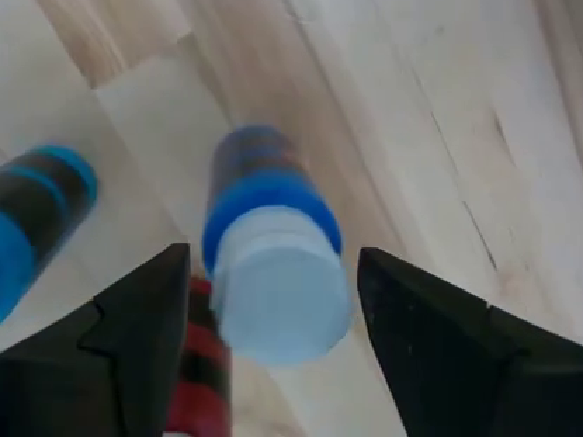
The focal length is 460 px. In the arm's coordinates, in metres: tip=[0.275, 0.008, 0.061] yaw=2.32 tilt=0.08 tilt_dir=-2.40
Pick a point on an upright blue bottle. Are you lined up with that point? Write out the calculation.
Upright blue bottle: pixel (269, 276)
Going straight down, the gripper lands at: (277, 263)
Gap right in the picture ~ -0.004 m
Gap up in the picture ~ 0.009 m, ignoring height (the point only appears below the landing spot because of the viewpoint)
Picture right, in the arm's axes = (cos(yaw), sin(yaw)) = (cos(2.32), sin(2.32)) = (-0.681, 0.732)
Picture up, in the arm's axes = (-sin(yaw), cos(yaw)) = (-0.732, -0.681)
Move = gap right * picture right + gap up * picture up = -0.004 * (-0.681, 0.732) + 0.009 * (-0.732, -0.681) = (-0.004, -0.009) m
Goal = tip + move = (0.275, 0.008) + (-0.004, -0.009) = (0.271, -0.001) m
Distance to move = sqrt((-0.004)**2 + (-0.009)**2) = 0.010 m
Lined up (within 0.02 m)? 0.010 < 0.02, so yes
